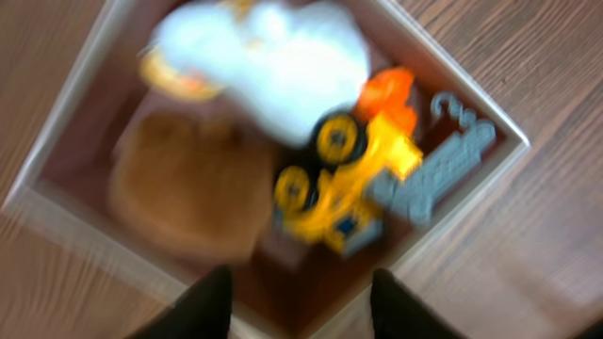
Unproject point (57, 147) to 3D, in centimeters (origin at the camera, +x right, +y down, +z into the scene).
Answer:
(-14.1, -1.3, 17.4)

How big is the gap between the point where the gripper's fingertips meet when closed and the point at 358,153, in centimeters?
9.6

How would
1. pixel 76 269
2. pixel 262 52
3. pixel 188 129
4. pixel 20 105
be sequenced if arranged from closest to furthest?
pixel 262 52, pixel 188 129, pixel 20 105, pixel 76 269

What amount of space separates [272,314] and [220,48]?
0.582ft

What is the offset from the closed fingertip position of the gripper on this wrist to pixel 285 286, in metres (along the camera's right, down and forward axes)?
(-0.014, 0.063, 0.159)

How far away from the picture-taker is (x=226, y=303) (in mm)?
89

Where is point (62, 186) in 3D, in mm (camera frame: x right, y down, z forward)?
(-147, 10, 185)

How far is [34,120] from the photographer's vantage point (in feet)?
0.779

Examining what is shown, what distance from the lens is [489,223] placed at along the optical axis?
27.1 cm

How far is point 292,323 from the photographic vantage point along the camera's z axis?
0.218 meters

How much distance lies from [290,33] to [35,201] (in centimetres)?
16.5

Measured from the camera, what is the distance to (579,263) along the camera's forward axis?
0.937 feet

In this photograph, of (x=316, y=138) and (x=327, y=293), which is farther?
(x=327, y=293)

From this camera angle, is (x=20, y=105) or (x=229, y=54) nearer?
(x=229, y=54)

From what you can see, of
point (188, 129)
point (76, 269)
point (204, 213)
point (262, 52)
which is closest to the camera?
point (262, 52)

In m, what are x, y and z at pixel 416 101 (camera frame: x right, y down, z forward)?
(0.086, -0.052, 0.229)

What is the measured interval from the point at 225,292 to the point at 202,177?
10.4cm

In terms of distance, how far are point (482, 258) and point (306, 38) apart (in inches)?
10.14

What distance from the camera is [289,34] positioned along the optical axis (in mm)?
154

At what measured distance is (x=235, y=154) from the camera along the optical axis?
0.194m

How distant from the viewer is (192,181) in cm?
17.8

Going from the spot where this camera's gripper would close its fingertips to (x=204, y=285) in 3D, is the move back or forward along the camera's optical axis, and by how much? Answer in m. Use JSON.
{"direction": "back", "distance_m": 0.019}

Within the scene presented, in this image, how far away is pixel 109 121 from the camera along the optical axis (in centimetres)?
21.1

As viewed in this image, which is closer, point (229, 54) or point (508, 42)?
point (229, 54)

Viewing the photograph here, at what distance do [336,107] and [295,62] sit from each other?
35 mm

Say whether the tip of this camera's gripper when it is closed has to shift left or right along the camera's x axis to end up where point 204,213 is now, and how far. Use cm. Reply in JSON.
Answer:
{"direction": "left", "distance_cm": 5.6}

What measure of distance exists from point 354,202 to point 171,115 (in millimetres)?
149
